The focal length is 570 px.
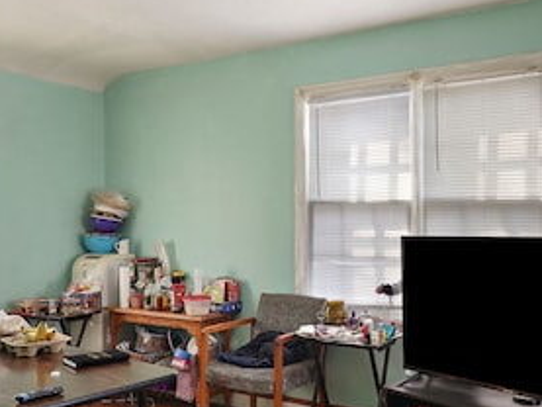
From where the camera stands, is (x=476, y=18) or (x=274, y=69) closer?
(x=476, y=18)

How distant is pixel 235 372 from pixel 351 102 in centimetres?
195

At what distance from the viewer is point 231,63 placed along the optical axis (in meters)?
4.49

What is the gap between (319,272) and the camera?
3.99m

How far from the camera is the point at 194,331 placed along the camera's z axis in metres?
3.90

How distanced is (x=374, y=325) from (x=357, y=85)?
161cm

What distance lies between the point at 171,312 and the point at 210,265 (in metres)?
0.47

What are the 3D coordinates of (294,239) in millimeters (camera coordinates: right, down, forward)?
(184, 269, 4071)

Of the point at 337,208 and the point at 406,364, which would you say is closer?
the point at 406,364

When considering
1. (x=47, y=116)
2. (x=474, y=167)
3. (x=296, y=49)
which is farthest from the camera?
(x=47, y=116)

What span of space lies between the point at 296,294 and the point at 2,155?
250 centimetres

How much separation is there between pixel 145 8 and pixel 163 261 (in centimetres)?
200

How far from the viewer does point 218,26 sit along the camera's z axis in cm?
384

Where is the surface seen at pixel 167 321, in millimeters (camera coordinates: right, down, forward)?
(-744, 879, 4204)

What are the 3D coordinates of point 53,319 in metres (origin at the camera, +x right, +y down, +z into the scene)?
(-1.59, 0.88, 4.34)

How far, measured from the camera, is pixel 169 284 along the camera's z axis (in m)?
4.55

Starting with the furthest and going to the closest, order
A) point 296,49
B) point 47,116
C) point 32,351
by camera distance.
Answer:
1. point 47,116
2. point 296,49
3. point 32,351

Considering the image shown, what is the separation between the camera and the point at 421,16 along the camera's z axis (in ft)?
11.6

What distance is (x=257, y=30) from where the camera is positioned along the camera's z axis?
3.90 metres

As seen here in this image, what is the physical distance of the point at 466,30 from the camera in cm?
340

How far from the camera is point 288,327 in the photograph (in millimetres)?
3891

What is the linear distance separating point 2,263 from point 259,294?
199 centimetres

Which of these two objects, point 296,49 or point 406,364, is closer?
point 406,364
